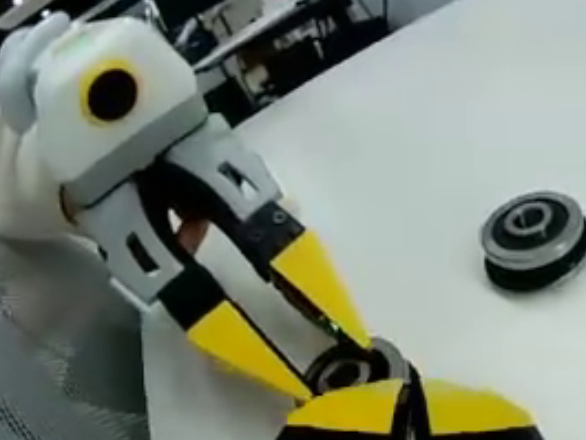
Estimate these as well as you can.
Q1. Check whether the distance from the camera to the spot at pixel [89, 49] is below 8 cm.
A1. No.

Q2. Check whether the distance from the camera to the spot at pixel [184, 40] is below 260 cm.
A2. No.

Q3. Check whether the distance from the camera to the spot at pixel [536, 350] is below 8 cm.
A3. No.

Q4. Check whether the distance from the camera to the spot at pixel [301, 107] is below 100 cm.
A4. Yes.

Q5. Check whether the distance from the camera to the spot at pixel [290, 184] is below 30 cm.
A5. No.

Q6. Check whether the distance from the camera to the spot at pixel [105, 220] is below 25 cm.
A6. Yes.

